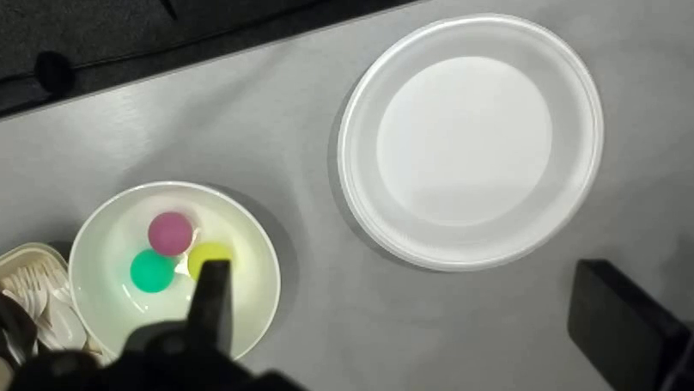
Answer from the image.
Query: What's the camera depth reading for the pink ball at (x=171, y=234)?
Result: 53 cm
Query: what's the real distance point (x=304, y=345) to the pink ball at (x=171, y=234)
Result: 18 cm
Query: Give the 3D distance separating point (x=140, y=271) and point (x=203, y=257).
Result: 6 cm
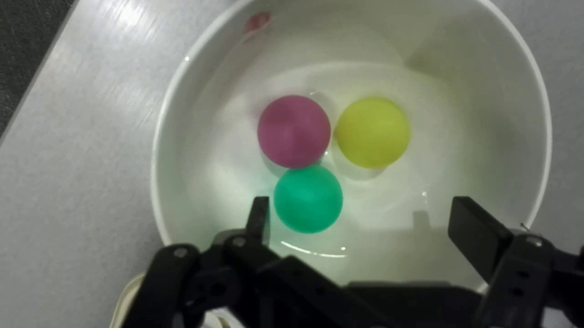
Query: What's the camera depth reading for the bowl at (x=488, y=109)?
Result: 17 cm
Query: what's the real distance the bowl at (x=488, y=109) to the pink ball at (x=294, y=131)
Result: 10 cm
Query: Give the 3D distance separating point (x=290, y=272) and point (x=541, y=238).
Result: 9 cm
